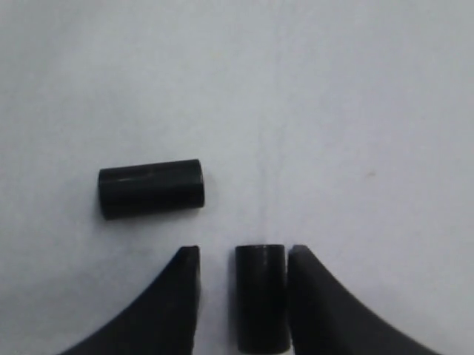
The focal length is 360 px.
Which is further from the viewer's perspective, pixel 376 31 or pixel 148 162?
pixel 376 31

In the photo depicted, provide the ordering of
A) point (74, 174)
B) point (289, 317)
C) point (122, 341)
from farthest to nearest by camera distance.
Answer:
point (74, 174) > point (289, 317) > point (122, 341)

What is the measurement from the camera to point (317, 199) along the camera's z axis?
15.5 centimetres

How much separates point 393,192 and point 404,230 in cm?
1.7

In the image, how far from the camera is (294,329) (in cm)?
10.8

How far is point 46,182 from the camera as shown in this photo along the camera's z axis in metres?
0.135

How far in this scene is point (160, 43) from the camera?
15.4 centimetres

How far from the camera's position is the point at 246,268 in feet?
0.425

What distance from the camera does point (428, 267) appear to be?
0.160 meters

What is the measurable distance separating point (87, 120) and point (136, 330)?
96 mm

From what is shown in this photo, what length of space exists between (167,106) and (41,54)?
52mm

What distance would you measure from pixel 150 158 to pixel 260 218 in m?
0.051

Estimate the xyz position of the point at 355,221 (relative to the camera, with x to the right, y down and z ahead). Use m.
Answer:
(0.049, 0.026, 0.157)

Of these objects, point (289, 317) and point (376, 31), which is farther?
point (376, 31)

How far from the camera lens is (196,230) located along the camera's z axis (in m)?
0.143

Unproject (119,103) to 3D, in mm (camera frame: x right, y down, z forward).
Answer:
(-49, -23, 146)

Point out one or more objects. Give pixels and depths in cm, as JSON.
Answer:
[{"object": "short black cylindrical sleeve", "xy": [261, 296], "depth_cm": 12.6}]

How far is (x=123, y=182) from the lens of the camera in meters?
0.126
